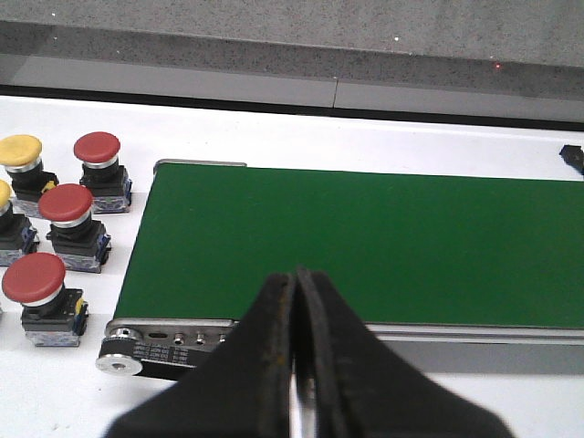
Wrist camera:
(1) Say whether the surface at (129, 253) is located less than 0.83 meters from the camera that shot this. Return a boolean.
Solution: True
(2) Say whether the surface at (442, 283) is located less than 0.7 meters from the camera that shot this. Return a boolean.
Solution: True
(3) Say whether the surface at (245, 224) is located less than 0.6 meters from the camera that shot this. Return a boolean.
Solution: True
